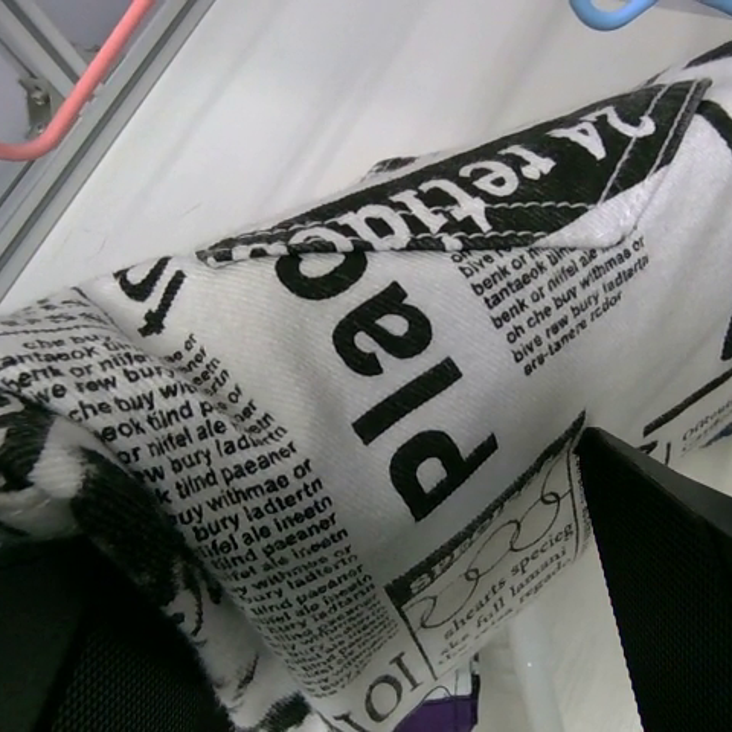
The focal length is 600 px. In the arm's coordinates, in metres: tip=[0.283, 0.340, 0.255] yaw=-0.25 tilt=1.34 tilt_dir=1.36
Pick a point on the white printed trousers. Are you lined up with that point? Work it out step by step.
White printed trousers: pixel (389, 305)
Going straight down, the gripper lands at: (419, 437)
Offset right in the image: about 0.005 m, after correcting for the viewing angle (in raw pixels, the point is left of the landing spot)
Offset up in the image: about 0.009 m
Image right, in the arm's axes = (cos(yaw), sin(yaw)) = (cos(-0.25), sin(-0.25)) = (0.969, -0.247)
Image up, in the arm's axes = (-sin(yaw), cos(yaw)) = (0.247, 0.969)
Move = offset right * image right + offset up * image up = 0.005 * (0.969, -0.247) + 0.009 * (0.247, 0.969) = (0.007, 0.007) m
Goal = tip + move = (0.283, 0.340) + (0.007, 0.007) = (0.290, 0.347) m
Length of the move = sqrt(0.007^2 + 0.007^2) = 0.010 m
Lined up (within 0.02 m)? 0.010 < 0.02, so yes
